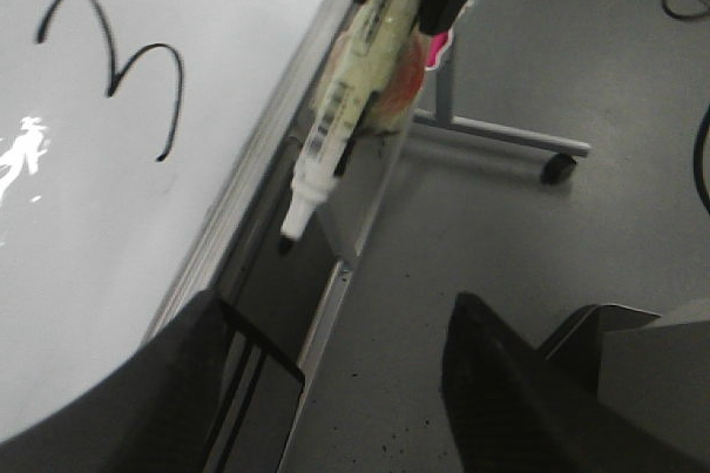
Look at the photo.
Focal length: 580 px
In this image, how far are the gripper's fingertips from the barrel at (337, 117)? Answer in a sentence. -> From the fingertips, the distance to the barrel at (337, 117) comes to 7 centimetres.
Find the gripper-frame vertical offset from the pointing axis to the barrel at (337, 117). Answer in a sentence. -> In the gripper frame, the vertical correction needed to align with the barrel at (337, 117) is 3 centimetres up.
